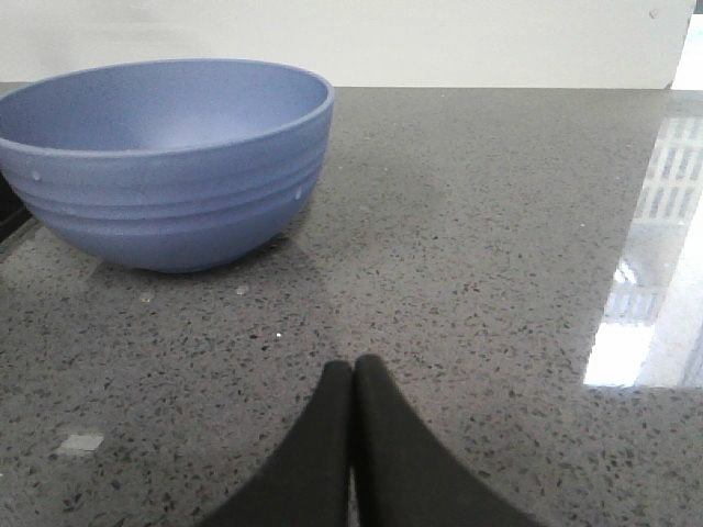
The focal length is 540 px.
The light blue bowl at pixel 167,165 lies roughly 11 centimeters from the fingertips.
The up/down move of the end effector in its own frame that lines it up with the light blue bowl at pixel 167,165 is 3 centimeters up.
